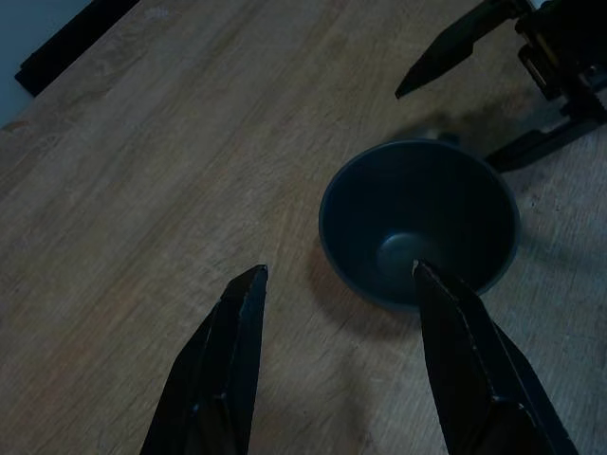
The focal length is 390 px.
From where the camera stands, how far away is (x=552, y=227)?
23.8 centimetres

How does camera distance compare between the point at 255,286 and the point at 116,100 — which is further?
the point at 116,100

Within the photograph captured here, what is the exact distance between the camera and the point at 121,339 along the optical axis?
254 mm

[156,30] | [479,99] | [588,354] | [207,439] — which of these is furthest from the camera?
[156,30]

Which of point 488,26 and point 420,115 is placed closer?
point 488,26

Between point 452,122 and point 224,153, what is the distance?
0.598 ft

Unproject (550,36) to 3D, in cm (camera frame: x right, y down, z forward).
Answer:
(13.2, -10.4, 21.0)

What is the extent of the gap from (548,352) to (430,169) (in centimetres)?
11.7

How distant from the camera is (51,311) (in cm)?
27.2

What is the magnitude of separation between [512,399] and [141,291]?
0.257m

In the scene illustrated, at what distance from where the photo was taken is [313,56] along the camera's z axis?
1.172ft

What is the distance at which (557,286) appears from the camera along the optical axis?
0.726 ft

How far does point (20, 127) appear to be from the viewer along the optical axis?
1.256 feet

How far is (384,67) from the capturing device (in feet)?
1.095

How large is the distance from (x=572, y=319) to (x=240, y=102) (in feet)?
0.966

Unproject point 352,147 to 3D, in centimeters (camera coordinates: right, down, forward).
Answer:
(3.4, -6.1, 29.9)

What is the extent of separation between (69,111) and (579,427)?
469 millimetres

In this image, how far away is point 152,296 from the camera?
26.7 centimetres

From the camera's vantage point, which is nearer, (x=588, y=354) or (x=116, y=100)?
(x=588, y=354)

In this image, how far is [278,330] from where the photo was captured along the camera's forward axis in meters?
0.237

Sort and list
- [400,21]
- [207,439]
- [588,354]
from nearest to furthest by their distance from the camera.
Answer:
[207,439], [588,354], [400,21]

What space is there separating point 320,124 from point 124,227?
0.176 metres

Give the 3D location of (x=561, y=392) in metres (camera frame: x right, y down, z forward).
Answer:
(0.129, 0.085, 0.195)
